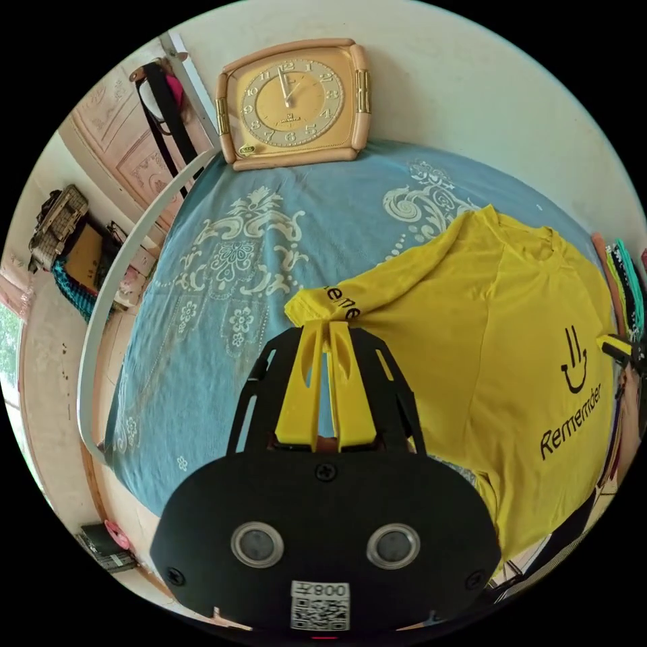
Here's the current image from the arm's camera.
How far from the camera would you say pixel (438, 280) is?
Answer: Looks like 0.289 m.
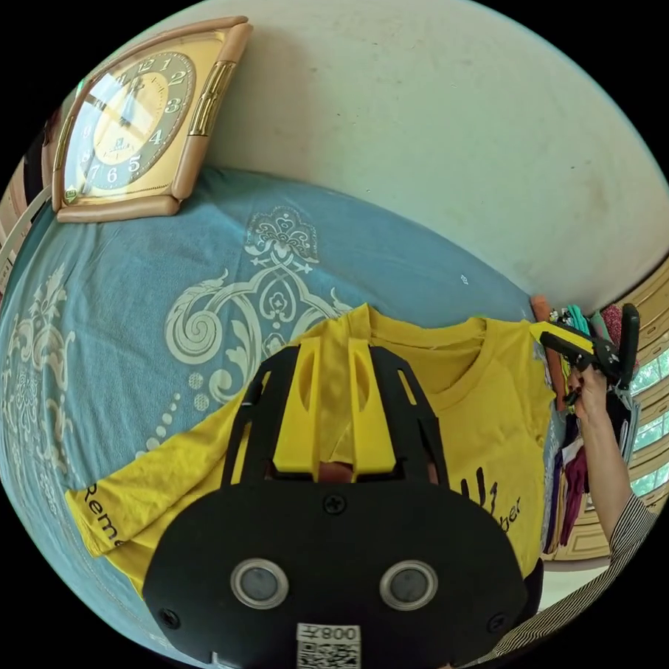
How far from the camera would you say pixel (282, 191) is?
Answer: Looks like 0.416 m.
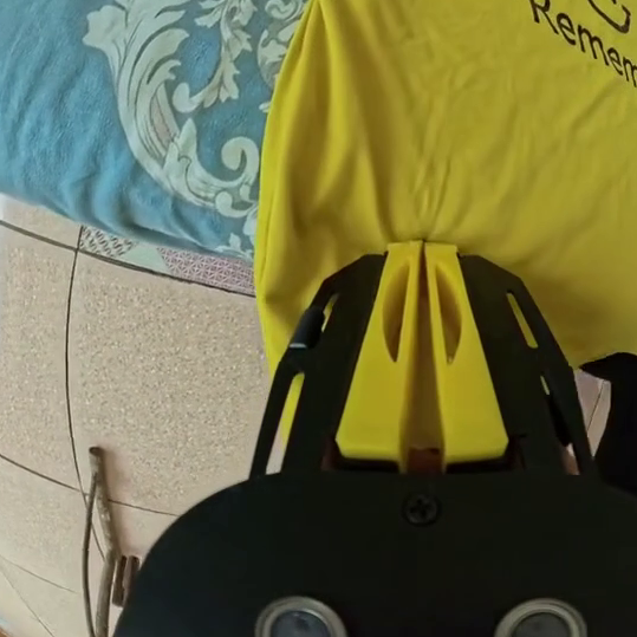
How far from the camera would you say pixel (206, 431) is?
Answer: Looks like 1.019 m.
